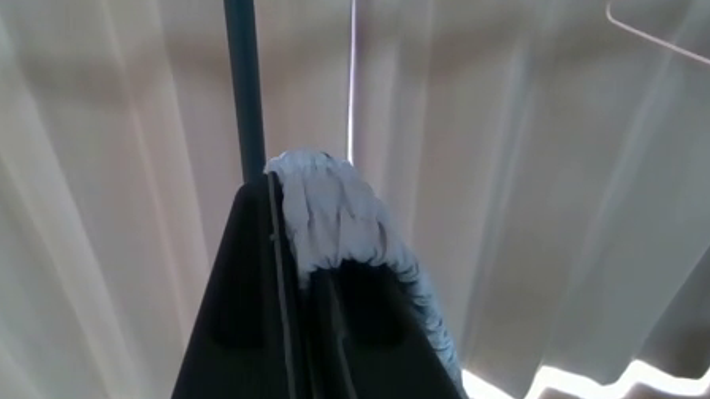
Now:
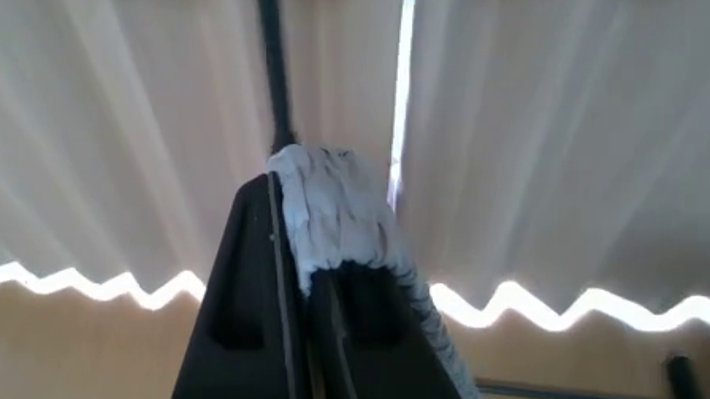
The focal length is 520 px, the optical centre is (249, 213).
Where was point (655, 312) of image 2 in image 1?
[603, 383]
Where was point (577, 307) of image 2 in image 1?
[534, 389]
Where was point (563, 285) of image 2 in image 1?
[519, 367]
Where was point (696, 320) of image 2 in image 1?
[641, 385]
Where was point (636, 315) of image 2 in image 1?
[587, 389]
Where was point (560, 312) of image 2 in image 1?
[520, 398]
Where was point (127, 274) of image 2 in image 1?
out of view
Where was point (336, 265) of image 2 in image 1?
moved
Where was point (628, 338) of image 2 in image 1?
out of view
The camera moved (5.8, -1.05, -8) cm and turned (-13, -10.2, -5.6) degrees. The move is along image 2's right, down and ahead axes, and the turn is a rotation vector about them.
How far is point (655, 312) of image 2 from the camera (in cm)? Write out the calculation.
In image 1: (603, 383)
Lens distortion: small
With the camera's turn undone = (603, 383) rotated by (13, 10.2, 5.6) degrees = (716, 315)
Parallax in x = 716 - 655 = 61 px
Pixels from centre = 716 - 249 = 467 px
Depth = (focal length × move right - pixels from centre × move ahead) / parallax = (520 × 5.8 - 467 × (-8)) / 61 = (3016 - (-3736)) / 61 = 6752 / 61 = 110.7 cm
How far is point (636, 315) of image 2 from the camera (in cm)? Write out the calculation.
In image 1: (587, 389)
Lens distortion: small
With the camera's turn undone = (587, 389) rotated by (13, 10.2, 5.6) degrees = (695, 319)
Parallax in x = 695 - 636 = 59 px
Pixels from centre = 695 - 249 = 446 px
Depth = (focal length × move right - pixels from centre × move ahead) / parallax = (520 × 5.8 - 446 × (-8)) / 59 = (3016 - (-3568)) / 59 = 6584 / 59 = 111.6 cm
